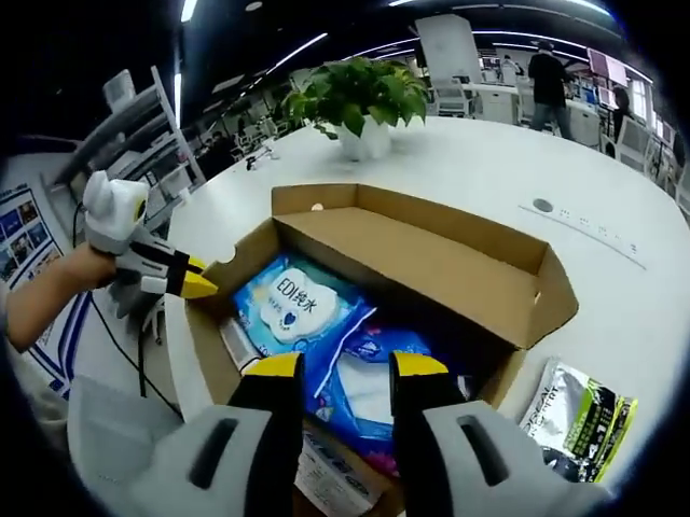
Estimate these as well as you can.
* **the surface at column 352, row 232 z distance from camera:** 24.5 cm
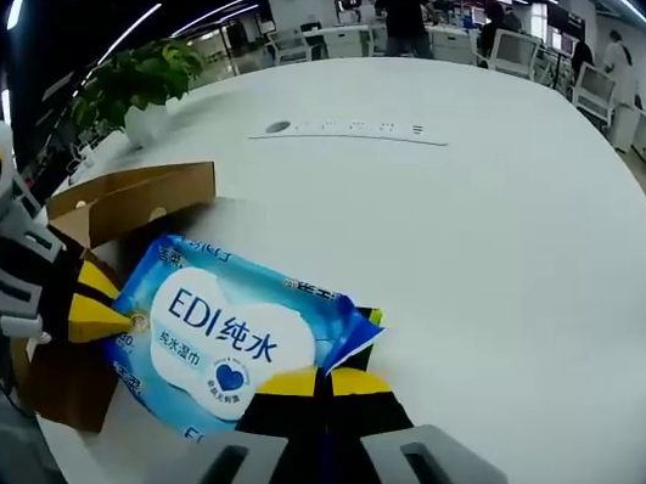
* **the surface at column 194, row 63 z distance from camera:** 51.6 cm
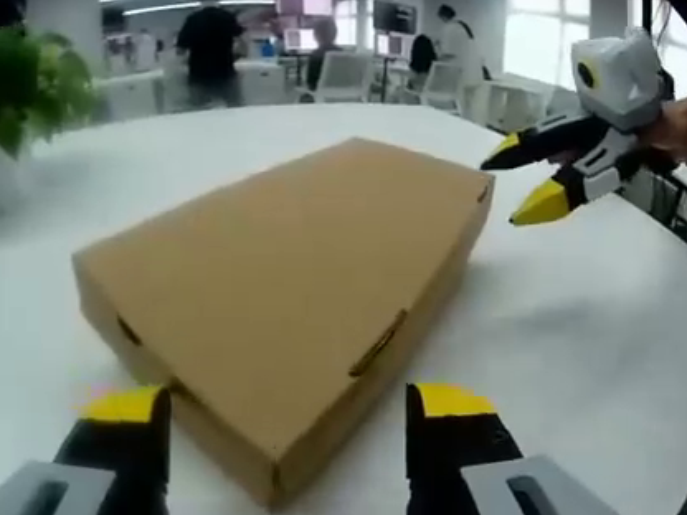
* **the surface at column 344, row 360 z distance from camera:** 11.5 cm
